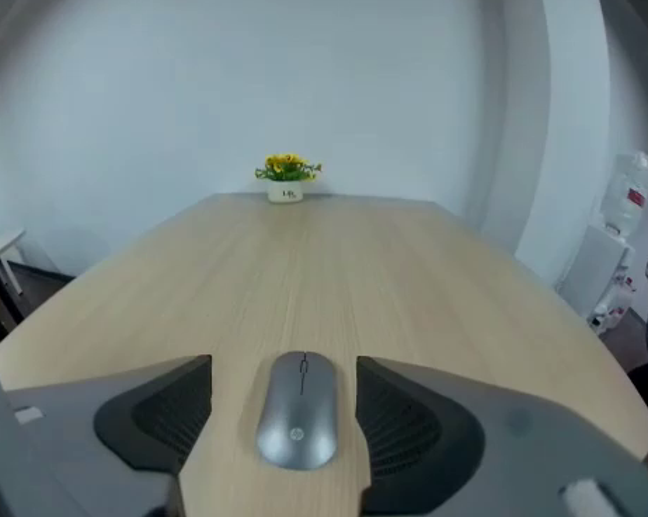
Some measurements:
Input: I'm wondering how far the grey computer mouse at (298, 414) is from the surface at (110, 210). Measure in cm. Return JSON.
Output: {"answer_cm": 148.8}
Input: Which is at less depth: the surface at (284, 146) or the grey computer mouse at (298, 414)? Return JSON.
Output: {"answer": "grey computer mouse at (298, 414)"}
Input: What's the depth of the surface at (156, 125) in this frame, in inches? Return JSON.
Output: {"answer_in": 26.9}
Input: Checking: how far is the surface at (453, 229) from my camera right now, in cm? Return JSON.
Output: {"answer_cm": 61.0}
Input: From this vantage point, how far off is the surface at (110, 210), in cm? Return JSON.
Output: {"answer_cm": 86.1}
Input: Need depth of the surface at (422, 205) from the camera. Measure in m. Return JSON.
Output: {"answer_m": 0.830}
